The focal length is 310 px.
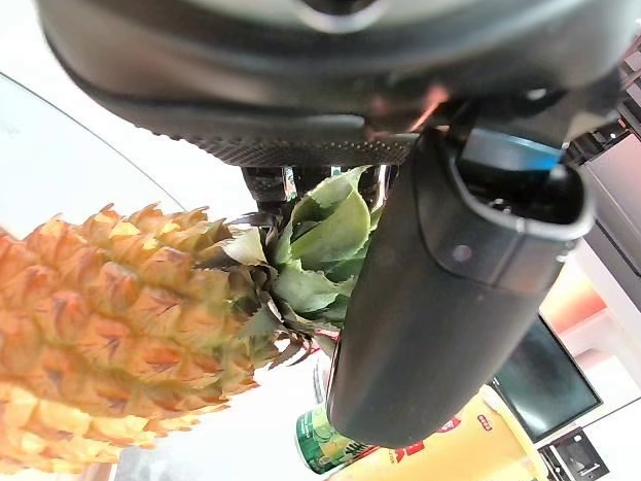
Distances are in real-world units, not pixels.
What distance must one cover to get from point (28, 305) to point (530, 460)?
262 millimetres

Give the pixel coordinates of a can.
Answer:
(327,450)

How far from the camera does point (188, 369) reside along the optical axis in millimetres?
92

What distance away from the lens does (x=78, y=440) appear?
3.35 inches

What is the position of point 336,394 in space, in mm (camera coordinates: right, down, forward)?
(5, 43, 86)

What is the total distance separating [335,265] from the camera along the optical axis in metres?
0.09

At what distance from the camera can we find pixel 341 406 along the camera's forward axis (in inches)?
3.37

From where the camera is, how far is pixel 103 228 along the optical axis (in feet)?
0.36

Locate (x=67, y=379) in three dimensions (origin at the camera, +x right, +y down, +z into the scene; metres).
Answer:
(-0.066, 0.036, 0.084)

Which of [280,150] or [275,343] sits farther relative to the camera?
[275,343]

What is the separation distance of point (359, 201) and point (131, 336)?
0.07 meters

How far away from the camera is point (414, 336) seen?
61 millimetres

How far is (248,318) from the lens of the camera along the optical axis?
0.311ft

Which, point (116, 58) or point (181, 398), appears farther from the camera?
point (181, 398)

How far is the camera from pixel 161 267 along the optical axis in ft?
0.31

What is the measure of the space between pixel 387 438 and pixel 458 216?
0.07 metres

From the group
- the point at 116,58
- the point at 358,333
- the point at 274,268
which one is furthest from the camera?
the point at 274,268

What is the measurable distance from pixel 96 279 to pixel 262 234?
0.05 metres
